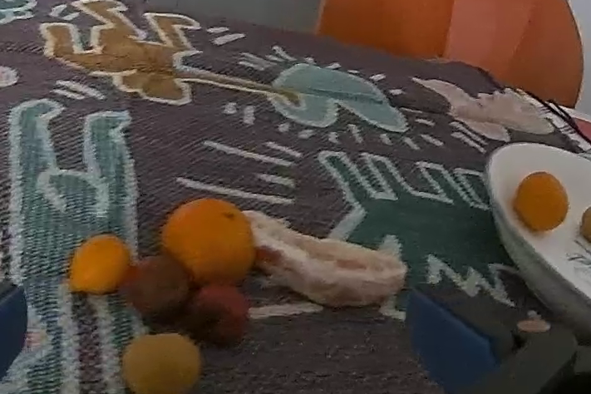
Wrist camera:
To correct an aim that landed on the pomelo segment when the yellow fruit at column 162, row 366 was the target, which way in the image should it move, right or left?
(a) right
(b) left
(b) left
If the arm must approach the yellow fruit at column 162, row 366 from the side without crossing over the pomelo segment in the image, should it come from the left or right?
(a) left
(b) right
(a) left
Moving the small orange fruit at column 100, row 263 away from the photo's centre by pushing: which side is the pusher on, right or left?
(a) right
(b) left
(a) right
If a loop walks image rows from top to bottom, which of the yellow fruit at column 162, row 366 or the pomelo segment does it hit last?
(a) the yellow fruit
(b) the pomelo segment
(a) the yellow fruit
